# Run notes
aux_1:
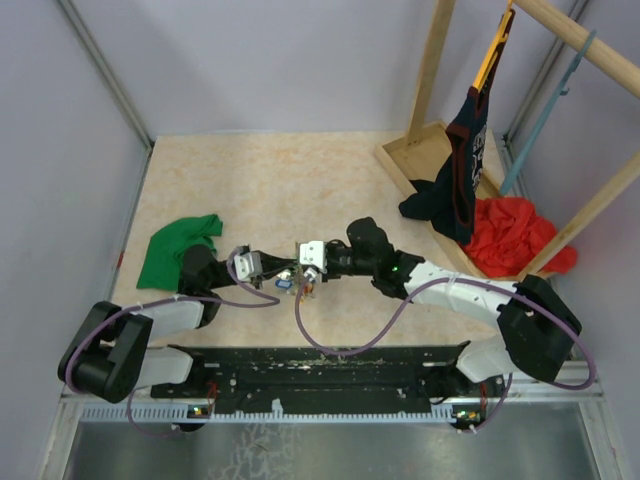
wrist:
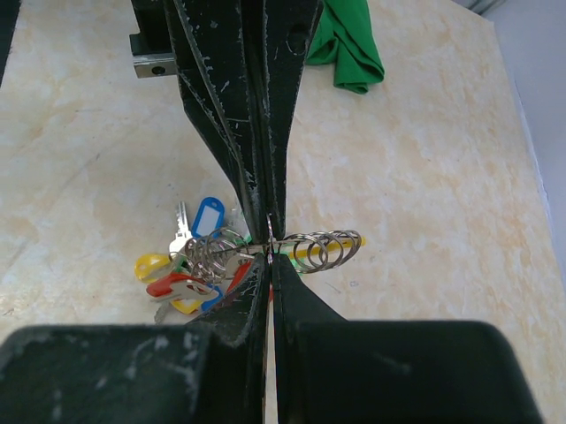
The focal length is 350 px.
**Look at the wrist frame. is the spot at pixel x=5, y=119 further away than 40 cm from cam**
No

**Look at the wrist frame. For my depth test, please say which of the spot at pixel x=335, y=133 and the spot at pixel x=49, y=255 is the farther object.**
The spot at pixel x=335, y=133

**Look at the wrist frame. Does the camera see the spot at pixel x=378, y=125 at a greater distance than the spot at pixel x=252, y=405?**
Yes

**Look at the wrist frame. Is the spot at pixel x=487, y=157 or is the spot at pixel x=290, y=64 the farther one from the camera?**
The spot at pixel x=487, y=157

